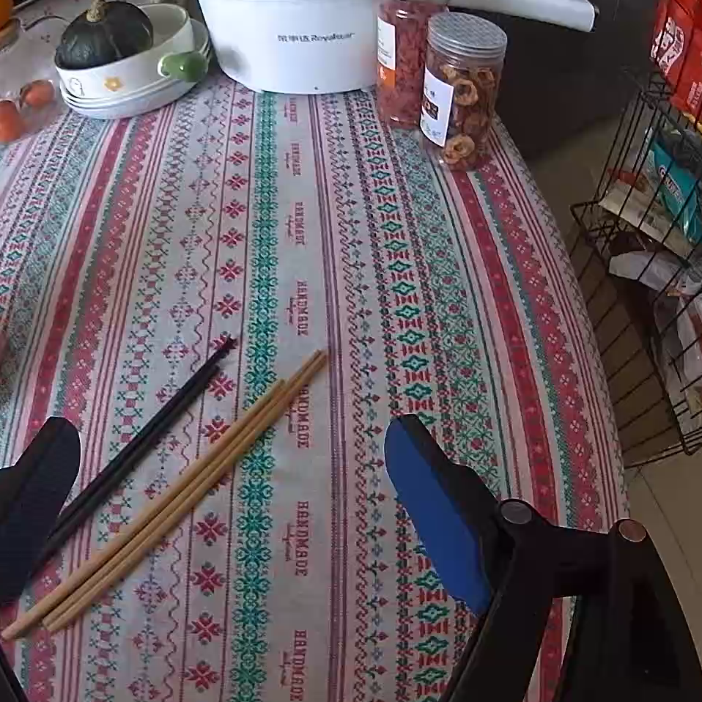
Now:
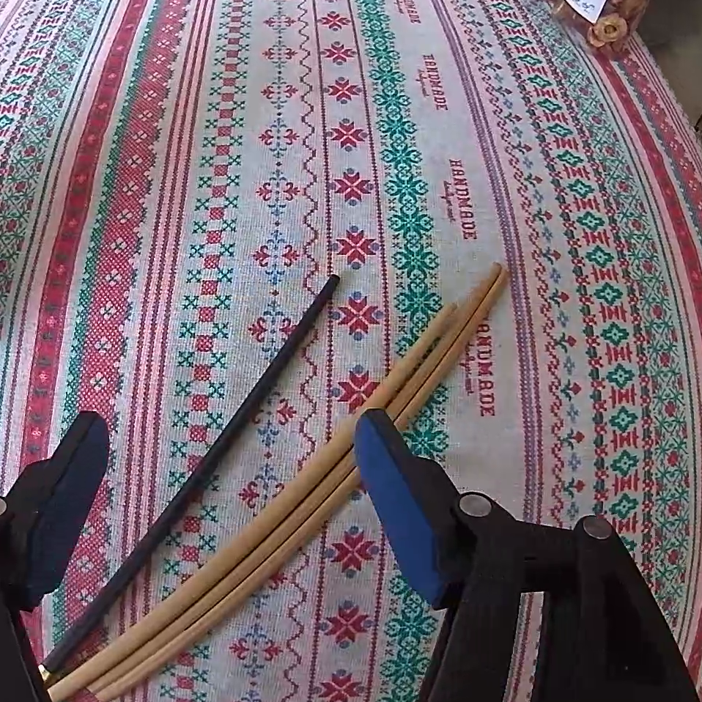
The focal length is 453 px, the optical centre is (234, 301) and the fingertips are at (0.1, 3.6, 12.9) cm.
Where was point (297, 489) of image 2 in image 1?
[176, 486]
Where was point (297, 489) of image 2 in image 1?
[175, 486]
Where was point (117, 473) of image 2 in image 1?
[79, 476]
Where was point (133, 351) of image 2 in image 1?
[90, 407]
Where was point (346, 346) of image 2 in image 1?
[211, 404]
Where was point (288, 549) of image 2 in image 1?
[169, 524]
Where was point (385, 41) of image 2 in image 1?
[269, 195]
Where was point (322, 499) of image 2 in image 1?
[190, 493]
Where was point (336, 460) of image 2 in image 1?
[201, 469]
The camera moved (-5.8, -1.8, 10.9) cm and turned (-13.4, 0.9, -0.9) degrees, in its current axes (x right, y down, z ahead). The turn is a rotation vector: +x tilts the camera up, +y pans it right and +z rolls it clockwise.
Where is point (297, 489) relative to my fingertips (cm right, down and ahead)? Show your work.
Match in image 1: (176, 486)
Lens distortion: too large to triangulate
Depth ≈ 14.0 cm
Right of the camera ≈ 2.1 cm
Down from the camera ≈ 6.3 cm
Offset = (right, down, depth) - fingertips = (2.1, 6.3, 14.0) - (0.1, 3.6, 12.9) = (2.0, 2.7, 1.1) cm
Between the fingers? no
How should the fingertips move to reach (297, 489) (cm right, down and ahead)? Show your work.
Match in image 1: (175, 486)
Lens distortion: too large to triangulate
Depth ≈ 14.0 cm
Right of the camera ≈ 2.1 cm
Down from the camera ≈ 6.2 cm
Offset = (right, down, depth) - fingertips = (2.1, 6.2, 14.0) - (0.1, 3.6, 12.9) = (2.0, 2.6, 1.1) cm
Between the fingers? no
